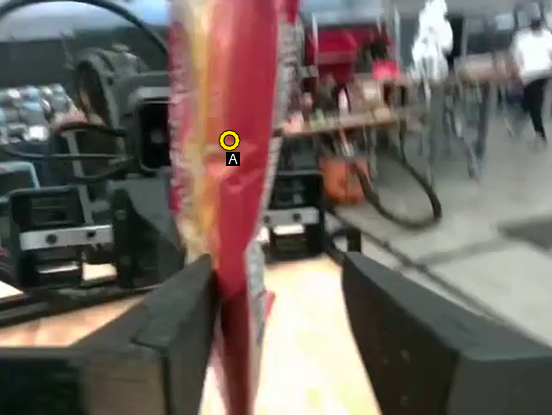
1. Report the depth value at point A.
0.09 m
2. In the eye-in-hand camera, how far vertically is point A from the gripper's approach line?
up: 0.04 m
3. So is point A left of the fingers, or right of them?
left
